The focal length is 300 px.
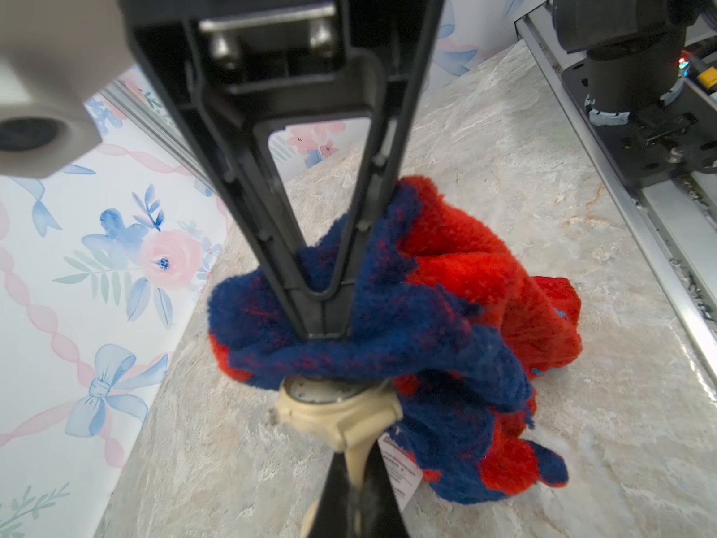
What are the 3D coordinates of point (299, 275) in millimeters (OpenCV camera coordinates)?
(-15, 2, 78)

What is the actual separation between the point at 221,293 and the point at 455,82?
553mm

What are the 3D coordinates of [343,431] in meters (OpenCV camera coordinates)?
(-0.004, 0.037, 0.072)

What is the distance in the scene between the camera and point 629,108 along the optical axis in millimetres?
270

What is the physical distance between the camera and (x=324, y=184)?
577 mm

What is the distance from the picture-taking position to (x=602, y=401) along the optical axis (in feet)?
0.63

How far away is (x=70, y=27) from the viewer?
0.258 ft

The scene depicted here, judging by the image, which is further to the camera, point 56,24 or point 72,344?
point 72,344

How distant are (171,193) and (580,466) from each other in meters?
0.81

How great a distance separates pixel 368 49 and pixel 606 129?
337 millimetres

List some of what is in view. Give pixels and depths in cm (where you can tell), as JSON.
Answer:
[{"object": "cream watch", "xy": [339, 413]}, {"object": "dial", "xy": [318, 389]}, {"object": "red-and-blue cloth", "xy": [470, 288], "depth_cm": 7.3}]

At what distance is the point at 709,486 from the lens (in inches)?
5.99

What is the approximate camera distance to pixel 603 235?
0.25 m

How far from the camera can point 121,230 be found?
1.942ft

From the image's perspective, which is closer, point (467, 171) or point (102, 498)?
point (467, 171)

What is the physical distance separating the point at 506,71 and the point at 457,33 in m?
0.13

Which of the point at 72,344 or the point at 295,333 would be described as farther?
the point at 72,344

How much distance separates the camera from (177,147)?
27.86 inches
